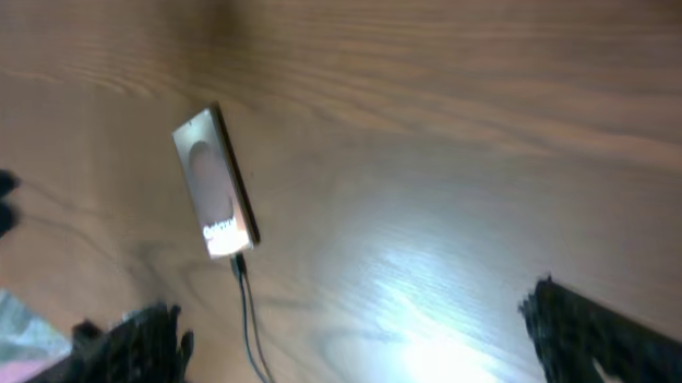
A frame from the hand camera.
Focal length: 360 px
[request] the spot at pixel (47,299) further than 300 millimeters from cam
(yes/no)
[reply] Yes.
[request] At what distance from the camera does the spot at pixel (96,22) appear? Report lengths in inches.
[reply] It's about 19.3 inches away.
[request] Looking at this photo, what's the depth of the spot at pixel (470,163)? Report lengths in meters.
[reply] The depth is 0.280 meters.
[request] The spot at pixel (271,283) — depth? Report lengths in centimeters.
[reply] 38.8 centimeters, roughly.
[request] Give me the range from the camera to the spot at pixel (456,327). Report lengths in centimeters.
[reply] The camera is 29.9 centimeters from the spot at pixel (456,327).
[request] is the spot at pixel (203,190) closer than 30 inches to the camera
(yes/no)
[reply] Yes.
